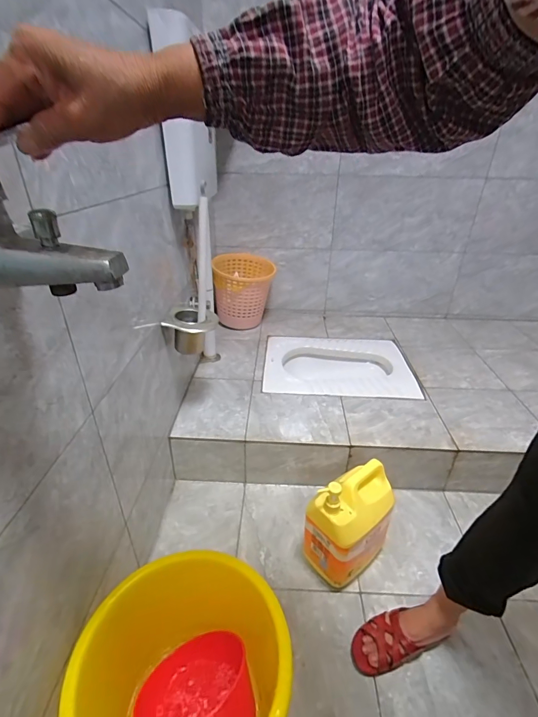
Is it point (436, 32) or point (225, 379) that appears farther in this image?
point (225, 379)

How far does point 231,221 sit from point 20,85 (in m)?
1.530

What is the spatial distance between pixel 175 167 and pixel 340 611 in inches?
48.34

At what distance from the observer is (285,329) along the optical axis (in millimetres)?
1682

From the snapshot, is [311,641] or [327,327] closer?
[311,641]

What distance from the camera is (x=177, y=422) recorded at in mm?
1088

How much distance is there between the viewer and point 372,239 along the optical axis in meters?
1.647

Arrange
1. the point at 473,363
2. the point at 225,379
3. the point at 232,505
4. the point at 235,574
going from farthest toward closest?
the point at 473,363, the point at 225,379, the point at 232,505, the point at 235,574

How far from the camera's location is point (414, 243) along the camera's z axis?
5.325 ft

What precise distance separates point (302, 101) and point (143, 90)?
0.114 m

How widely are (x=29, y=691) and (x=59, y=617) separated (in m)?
0.081

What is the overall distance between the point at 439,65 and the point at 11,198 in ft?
1.463

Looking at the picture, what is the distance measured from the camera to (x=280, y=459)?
1062 millimetres

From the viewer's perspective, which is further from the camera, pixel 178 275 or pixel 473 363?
pixel 473 363

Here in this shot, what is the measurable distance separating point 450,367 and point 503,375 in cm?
19.1

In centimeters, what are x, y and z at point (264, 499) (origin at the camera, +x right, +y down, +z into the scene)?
(-1.4, 42.4, 106.3)

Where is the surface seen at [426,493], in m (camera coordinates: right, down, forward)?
(0.481, 0.414, 1.086)

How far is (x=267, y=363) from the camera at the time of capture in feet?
4.612

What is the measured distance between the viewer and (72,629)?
0.569m

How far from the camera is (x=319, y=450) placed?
1.035 metres

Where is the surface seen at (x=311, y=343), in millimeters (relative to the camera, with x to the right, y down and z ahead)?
(192, -67, 1591)

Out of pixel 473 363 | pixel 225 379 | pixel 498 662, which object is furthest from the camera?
pixel 473 363

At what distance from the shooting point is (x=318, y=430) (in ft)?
3.508
